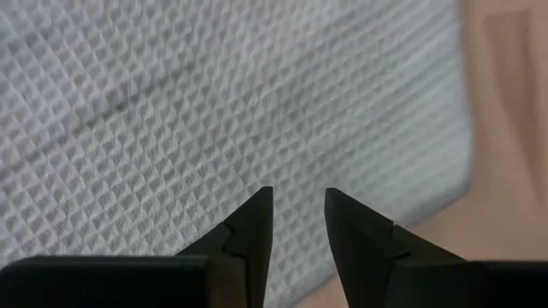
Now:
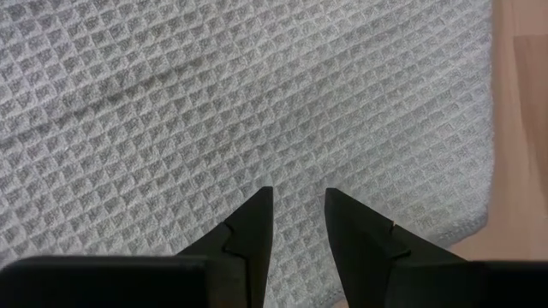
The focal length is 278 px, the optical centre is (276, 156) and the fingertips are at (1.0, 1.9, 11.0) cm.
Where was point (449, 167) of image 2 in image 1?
[429, 141]
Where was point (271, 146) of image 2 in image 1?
[264, 136]
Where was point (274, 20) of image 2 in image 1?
[256, 21]
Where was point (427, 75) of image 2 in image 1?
[403, 58]
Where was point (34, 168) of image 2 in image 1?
[58, 175]
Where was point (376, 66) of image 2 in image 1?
[354, 54]
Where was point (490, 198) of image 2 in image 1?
[470, 165]
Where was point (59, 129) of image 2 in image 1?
[75, 139]
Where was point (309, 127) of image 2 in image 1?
[297, 116]
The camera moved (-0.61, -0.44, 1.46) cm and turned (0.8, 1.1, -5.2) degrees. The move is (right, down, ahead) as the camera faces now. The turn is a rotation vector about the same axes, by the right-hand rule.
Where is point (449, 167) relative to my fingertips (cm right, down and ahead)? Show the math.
Match in image 1: (429, 141)
Lens distortion: small
Corrected for the turn = (429, 141) rotated by (-0.8, -1.1, 5.2) degrees = (423, 159)
Disparity in x = 423 - 449 = -26 px
Pixels from centre = 423 - 276 = 147 px
Depth = (focal length × move right - pixels from centre × move ahead) / disparity = (278 × (-0.61) - 147 × 1.46) / (-26) = (-169.58 - 214.62) / (-26) = -384.2 / (-26) = 14.8 cm
Right of the camera = (x - centre x) × depth / focal length = (449 - 276) × 14.8 / 278 = 9.2 cm
Down from the camera = (y - centre y) × depth / focal length = (167 - 156) × 14.8 / 278 = 0.6 cm
Offset = (right, down, depth) - fingertips = (9.2, 0.6, 14.8) - (1.0, 1.9, 11.0) = (8.2, -1.3, 3.8) cm
Between the fingers? no
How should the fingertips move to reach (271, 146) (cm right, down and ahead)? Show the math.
Match in image 1: (264, 136)
Lens distortion: small
Corrected for the turn = (264, 136) rotated by (-0.8, -1.1, 5.2) degrees = (260, 139)
Disparity in x = 260 - 271 = -11 px
Pixels from centre = 260 - 276 = -16 px
Depth = (focal length × move right - pixels from centre × move ahead) / disparity = (278 × (-0.61) - (-16) × 1.46) / (-11) = (-169.58 - (-23.36)) / (-11) = -146.22 / (-11) = 13.3 cm
Right of the camera = (x - centre x) × depth / focal length = (271 - 276) × 13.3 / 278 = -0.2 cm
Down from the camera = (y - centre y) × depth / focal length = (146 - 156) × 13.3 / 278 = -0.5 cm
Offset = (right, down, depth) - fingertips = (-0.2, -0.5, 13.3) - (1.0, 1.9, 11.0) = (-1.2, -2.4, 2.3) cm
Between the fingers? no
